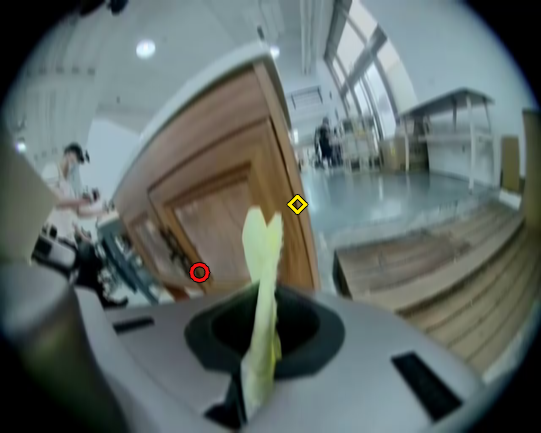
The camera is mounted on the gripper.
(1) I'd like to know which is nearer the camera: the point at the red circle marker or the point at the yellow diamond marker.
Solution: point at the yellow diamond marker
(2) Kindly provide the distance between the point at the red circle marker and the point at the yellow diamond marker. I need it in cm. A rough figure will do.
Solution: 27
